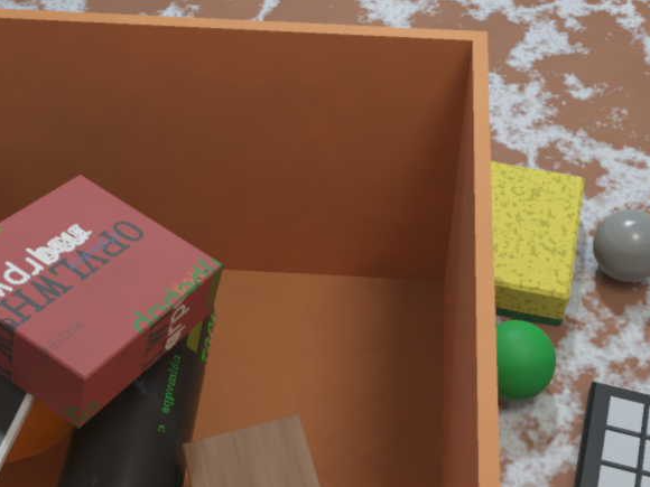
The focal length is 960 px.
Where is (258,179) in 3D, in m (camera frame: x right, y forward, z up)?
(-0.033, 0.476, 0.031)

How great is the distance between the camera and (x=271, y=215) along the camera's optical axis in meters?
0.497

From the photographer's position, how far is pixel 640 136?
1.965 feet

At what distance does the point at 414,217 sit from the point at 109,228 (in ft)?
0.534

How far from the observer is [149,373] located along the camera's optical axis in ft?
1.426

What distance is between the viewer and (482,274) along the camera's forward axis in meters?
0.320

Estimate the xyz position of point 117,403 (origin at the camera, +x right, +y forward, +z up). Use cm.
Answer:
(-9.0, 42.4, -7.0)

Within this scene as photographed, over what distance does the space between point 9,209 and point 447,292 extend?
0.232m

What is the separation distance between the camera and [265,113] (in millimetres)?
441

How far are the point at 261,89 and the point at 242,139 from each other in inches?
1.34

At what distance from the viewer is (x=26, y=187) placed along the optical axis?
1.630 ft

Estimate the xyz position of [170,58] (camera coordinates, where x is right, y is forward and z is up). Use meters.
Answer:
(-0.067, 0.421, 0.080)

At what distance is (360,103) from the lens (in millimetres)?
431

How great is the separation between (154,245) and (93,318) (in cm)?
4.7

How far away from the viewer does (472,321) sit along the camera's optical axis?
12.80 inches

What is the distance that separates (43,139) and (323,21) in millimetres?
270

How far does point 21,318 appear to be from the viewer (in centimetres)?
34.9

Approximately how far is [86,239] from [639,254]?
283mm
